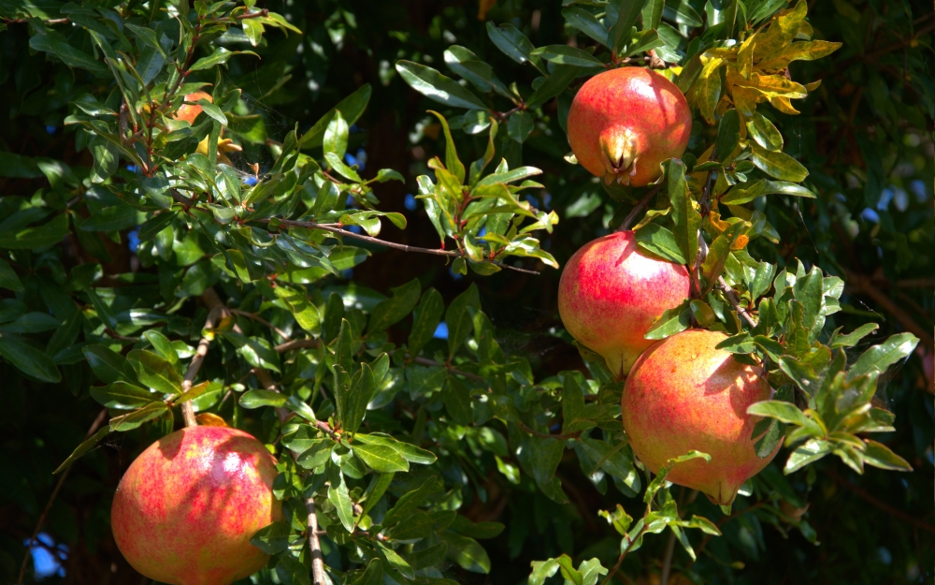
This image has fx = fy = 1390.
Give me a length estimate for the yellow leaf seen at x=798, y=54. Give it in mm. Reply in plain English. Estimated 48 millimetres.
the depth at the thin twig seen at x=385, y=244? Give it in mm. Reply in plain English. The thin twig seen at x=385, y=244 sits about 774 millimetres away.
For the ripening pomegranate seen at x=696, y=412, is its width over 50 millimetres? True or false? True
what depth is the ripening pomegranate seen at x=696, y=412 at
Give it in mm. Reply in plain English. About 688 millimetres.
